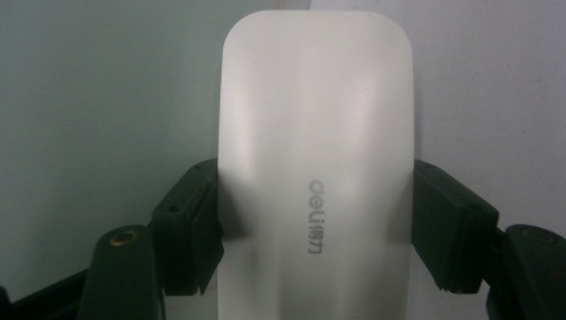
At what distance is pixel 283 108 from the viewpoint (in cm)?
8.5

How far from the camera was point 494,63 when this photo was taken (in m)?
0.12

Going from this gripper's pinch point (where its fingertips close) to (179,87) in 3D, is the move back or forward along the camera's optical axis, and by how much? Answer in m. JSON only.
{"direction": "forward", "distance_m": 0.043}

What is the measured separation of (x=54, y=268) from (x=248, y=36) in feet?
0.55

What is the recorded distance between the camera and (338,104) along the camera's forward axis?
0.277 feet

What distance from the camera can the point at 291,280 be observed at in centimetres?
8.3

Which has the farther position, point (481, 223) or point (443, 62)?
point (443, 62)

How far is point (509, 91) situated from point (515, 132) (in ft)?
0.06

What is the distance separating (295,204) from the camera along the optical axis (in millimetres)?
82

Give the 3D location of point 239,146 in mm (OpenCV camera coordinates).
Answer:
(-13, -4, 84)

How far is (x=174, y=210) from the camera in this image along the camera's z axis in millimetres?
66

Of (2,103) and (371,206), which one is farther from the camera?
(2,103)

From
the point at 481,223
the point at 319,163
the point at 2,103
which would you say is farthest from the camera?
the point at 2,103

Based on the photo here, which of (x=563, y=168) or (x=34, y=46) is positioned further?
(x=34, y=46)

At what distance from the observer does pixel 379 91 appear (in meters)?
0.09

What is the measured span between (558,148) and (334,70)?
100 mm

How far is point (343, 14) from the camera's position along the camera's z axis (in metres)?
0.09

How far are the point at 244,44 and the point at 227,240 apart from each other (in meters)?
0.06

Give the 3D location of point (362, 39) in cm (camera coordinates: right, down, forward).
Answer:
(2.4, -3.6, 8.6)

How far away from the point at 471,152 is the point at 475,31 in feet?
0.18

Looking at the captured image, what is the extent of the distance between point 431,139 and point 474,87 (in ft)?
0.10

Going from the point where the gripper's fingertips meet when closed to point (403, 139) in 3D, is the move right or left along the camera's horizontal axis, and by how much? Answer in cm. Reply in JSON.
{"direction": "right", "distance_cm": 2.5}

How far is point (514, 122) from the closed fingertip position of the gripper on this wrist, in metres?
0.09

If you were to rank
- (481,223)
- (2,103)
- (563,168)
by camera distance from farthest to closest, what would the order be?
(2,103) > (563,168) > (481,223)

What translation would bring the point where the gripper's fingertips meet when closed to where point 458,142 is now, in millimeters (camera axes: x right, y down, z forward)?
(65, -15, 9)

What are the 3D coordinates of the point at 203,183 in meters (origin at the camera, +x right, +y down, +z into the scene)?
(-0.021, 0.006, 0.078)

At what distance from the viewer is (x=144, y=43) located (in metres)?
0.17
